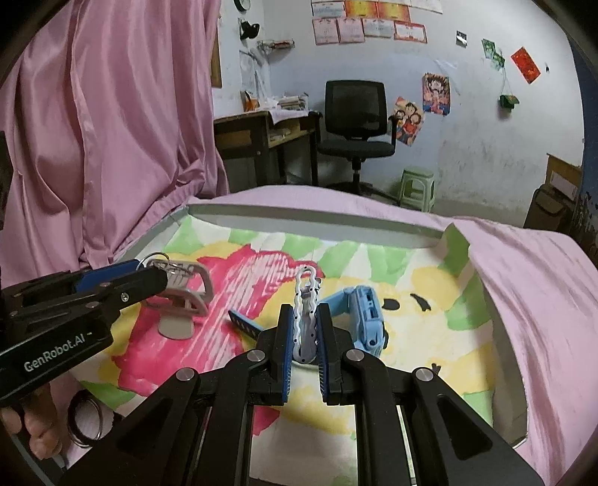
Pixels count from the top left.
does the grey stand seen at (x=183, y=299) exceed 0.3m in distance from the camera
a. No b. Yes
a.
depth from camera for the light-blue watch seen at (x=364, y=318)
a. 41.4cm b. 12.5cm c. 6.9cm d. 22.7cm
b.
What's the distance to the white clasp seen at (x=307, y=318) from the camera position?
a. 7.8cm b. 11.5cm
b.
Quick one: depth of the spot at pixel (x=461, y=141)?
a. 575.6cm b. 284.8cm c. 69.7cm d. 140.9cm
d.
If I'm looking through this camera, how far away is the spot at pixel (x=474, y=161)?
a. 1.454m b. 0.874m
a.
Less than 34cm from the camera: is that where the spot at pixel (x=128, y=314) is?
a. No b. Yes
b.
